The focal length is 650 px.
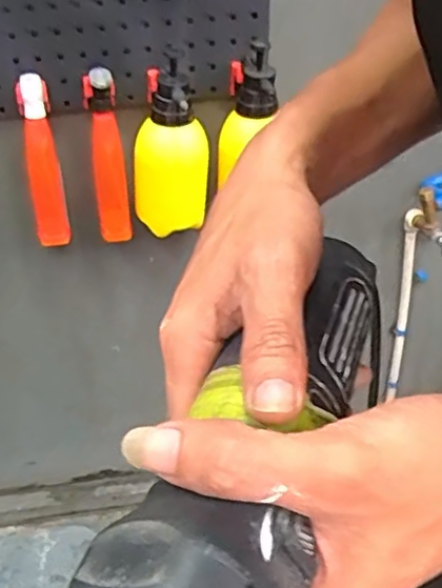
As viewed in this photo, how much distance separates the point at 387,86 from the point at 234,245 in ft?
0.477

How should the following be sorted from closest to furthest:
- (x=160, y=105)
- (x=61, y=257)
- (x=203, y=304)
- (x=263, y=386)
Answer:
(x=263, y=386) → (x=203, y=304) → (x=160, y=105) → (x=61, y=257)

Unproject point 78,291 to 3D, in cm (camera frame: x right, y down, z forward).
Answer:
(-30.6, -0.2, 138.0)

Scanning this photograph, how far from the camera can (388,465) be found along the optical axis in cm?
20.8

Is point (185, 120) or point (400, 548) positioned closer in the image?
point (400, 548)

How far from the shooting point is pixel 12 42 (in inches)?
42.88

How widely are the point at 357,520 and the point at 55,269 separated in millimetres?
1202

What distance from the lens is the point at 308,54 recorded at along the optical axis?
1136mm

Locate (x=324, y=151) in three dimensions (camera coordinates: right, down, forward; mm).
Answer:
(49, -68, 330)

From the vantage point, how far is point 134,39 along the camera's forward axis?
1130 millimetres

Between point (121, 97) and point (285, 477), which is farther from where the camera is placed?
point (121, 97)

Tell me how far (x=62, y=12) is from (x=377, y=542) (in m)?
1.057

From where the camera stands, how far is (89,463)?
149.1 cm

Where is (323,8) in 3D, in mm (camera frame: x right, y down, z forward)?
(161, -454, 1122)

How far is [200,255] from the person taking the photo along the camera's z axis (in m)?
0.296

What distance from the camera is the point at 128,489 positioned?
5.138 feet

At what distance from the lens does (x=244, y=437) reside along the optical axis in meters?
0.210

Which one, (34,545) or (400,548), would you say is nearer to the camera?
(400,548)

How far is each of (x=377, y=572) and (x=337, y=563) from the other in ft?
0.044

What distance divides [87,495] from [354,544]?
141.7 cm

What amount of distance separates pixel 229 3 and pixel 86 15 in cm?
24.1

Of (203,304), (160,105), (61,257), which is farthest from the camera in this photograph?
(61,257)

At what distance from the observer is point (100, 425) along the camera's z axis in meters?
1.447
